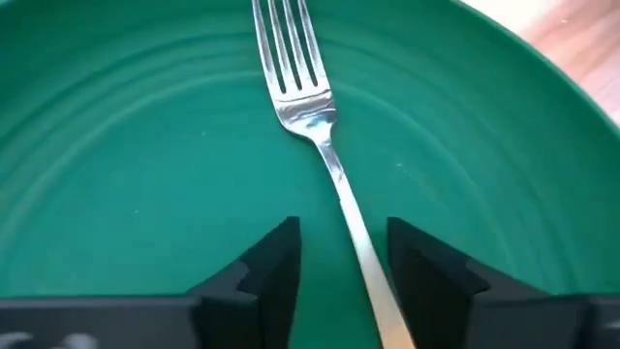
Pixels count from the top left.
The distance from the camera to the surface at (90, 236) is 4 inches.
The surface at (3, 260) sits 4 inches from the camera.
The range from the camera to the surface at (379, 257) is 4 inches.
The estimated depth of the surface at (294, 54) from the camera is 5 inches.
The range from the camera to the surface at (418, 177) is 5 inches.
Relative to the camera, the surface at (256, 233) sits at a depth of 4 inches.
